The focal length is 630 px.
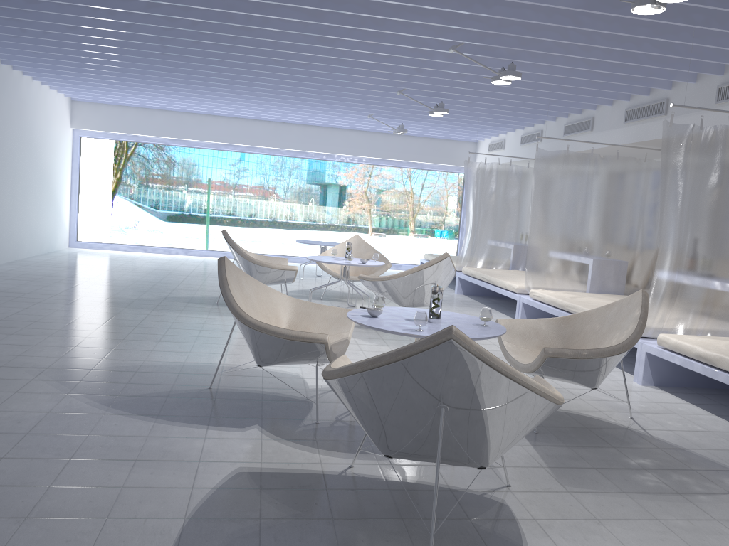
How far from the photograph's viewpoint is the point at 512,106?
313 inches

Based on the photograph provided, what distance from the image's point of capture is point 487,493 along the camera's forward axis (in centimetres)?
252

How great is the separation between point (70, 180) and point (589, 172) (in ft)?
27.4

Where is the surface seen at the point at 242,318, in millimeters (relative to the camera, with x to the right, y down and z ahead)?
(-600, 222, 3103)

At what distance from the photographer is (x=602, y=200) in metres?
6.68

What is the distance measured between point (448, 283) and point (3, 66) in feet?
20.0

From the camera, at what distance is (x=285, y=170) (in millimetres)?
12819

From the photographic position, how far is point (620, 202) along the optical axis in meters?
6.75

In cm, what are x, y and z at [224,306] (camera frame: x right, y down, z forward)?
(-140, 33, 631)

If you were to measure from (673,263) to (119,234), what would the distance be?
421 inches

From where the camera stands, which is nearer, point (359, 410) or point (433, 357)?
point (433, 357)

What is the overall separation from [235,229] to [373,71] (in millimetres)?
6866

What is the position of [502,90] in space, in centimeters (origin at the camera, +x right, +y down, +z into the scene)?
(150, -198, 684)

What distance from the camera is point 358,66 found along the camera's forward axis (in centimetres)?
623

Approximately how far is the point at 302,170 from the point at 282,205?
83 centimetres

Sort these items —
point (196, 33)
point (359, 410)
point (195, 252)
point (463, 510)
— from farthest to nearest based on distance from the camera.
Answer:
1. point (195, 252)
2. point (196, 33)
3. point (463, 510)
4. point (359, 410)

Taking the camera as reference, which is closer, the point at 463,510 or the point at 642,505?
the point at 463,510

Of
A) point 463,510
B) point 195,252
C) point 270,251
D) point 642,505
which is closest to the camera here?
point 463,510

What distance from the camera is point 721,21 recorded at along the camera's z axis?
416 centimetres

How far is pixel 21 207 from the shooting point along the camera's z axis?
8.58 m

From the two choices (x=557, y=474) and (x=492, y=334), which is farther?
(x=492, y=334)

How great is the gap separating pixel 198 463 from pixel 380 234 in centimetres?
1088

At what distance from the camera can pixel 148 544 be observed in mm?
1952
